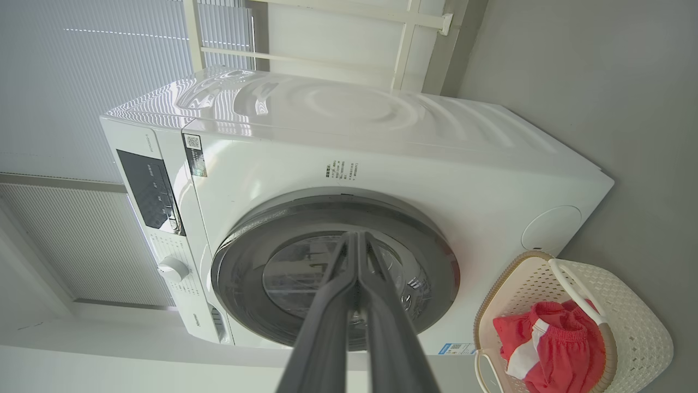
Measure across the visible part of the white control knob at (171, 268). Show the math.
Real size ≈ 5.3 cm
Edge pixels: (163, 260), (182, 279)
Size in the image = sqrt((182 - 163)^2 + (279 - 260)^2) = 27 px
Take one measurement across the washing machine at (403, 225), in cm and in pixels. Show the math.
Real size ≈ 77.4 cm
Edge pixels: (129, 195), (566, 243)
Size in the image = sqrt((566 - 129)^2 + (243 - 195)^2) = 440 px
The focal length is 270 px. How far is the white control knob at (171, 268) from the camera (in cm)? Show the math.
Distance = focal length * real size / size in the image = 270 * 5.3 / 27 = 53.0 cm
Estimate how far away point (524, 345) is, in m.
0.41
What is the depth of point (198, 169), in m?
0.39
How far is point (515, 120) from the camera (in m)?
0.58
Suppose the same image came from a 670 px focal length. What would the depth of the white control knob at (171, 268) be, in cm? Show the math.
Distance = focal length * real size / size in the image = 670 * 5.3 / 27 = 131.5 cm
